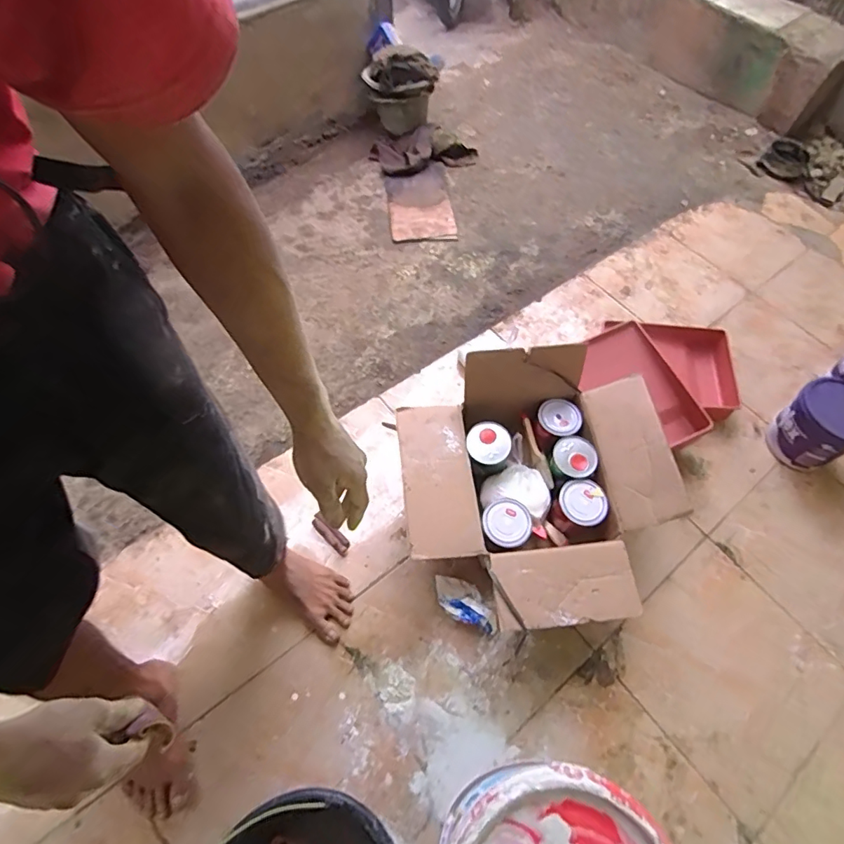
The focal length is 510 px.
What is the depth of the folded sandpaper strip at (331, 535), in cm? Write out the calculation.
Endpoints: (313, 517), (348, 551)
Real size ≈ 11.0 cm
Size in the image = √((348 − 313)² + (551 − 517)²) = 49 px
Depth = focal length × real size / size in the image = 510 × 11.0 / 49 = 114.5 cm
